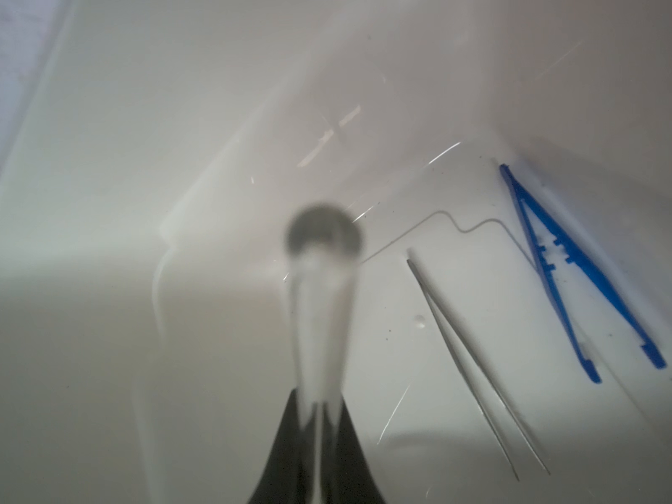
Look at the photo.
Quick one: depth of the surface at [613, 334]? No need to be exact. approximately 146 millimeters
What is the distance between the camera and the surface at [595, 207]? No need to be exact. approximately 152 millimeters
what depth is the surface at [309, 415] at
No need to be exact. approximately 86 millimeters
